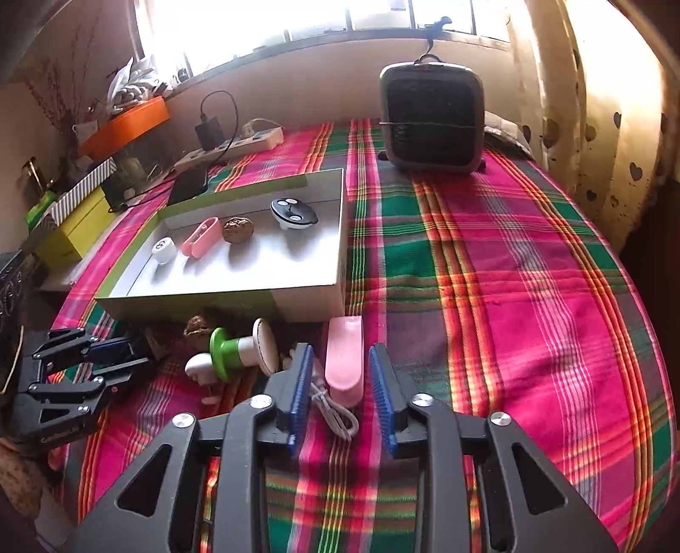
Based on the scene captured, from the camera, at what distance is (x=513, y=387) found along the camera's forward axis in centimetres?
11.3

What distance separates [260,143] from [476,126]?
0.37 m

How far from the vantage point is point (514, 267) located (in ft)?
0.55

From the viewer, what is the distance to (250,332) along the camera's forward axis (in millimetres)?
168

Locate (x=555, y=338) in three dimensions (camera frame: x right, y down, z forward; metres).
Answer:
(0.141, 0.034, 0.124)

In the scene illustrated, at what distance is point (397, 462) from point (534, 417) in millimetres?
78

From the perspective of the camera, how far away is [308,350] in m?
0.11

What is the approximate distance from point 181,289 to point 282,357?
13.0cm

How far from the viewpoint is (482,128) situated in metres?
0.21

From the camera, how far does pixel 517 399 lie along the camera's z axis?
0.11 m

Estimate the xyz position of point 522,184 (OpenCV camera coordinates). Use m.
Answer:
(0.229, -0.126, 0.248)

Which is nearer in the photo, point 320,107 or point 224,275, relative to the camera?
point 224,275

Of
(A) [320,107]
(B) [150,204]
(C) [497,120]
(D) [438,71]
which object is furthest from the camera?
(A) [320,107]

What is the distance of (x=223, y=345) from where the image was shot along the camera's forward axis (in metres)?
0.13

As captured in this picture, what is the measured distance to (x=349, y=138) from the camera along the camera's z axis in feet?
1.32

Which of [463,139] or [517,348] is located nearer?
[517,348]

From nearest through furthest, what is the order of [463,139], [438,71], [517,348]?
1. [517,348]
2. [438,71]
3. [463,139]

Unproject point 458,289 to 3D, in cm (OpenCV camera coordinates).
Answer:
(8.1, 0.3, 16.4)

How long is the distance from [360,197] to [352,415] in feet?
0.69

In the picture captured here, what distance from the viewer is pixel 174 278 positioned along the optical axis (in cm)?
22.0

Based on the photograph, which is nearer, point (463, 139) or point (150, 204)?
point (463, 139)

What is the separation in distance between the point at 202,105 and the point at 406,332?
718 mm

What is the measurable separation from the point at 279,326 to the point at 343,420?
75 mm
